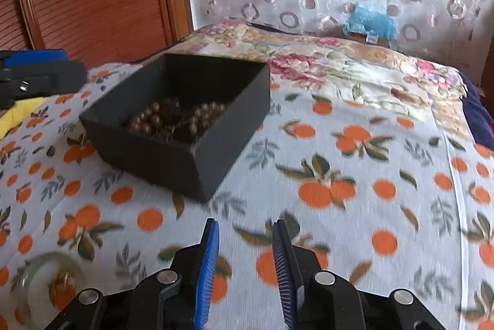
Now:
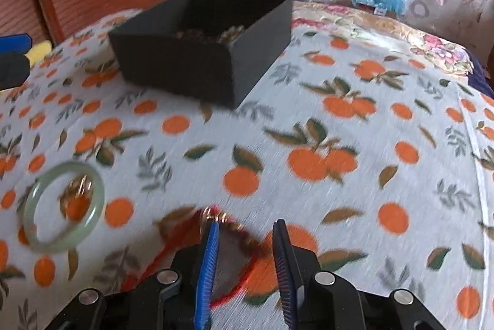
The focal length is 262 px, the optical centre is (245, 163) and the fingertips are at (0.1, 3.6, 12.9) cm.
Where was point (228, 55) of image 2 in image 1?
[193, 161]
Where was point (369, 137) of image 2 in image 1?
[344, 228]
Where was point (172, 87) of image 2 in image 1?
[146, 176]
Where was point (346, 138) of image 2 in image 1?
[320, 233]
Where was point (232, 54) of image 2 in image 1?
[196, 161]
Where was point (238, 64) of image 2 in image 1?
[203, 167]
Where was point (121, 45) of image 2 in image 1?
[94, 131]
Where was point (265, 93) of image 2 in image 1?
[239, 180]
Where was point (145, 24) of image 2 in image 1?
[118, 103]
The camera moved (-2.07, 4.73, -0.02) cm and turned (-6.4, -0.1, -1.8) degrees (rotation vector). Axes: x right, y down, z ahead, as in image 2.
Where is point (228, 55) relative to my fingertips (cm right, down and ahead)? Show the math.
In image 1: (193, 161)
Lens distortion: too large to triangulate
Estimated depth ≈ 15.4 cm
Right of the camera ≈ -1.0 cm
Down from the camera ≈ -6.8 cm
From the fingertips = (right, down, depth) - fingertips = (-1.0, -6.8, 15.4) - (0.1, 3.6, 12.9) = (-1.1, -10.4, 2.5) cm
Between the fingers? no
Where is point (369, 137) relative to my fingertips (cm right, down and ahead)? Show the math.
In image 1: (344, 228)
Lens distortion: too large to triangulate
Estimated depth ≈ 17.2 cm
Right of the camera ≈ 8.8 cm
Down from the camera ≈ -1.9 cm
From the fingertips = (right, down, depth) - fingertips = (8.8, -1.9, 17.2) - (0.1, 3.6, 12.9) = (8.7, -5.5, 4.3) cm
Between the fingers? no
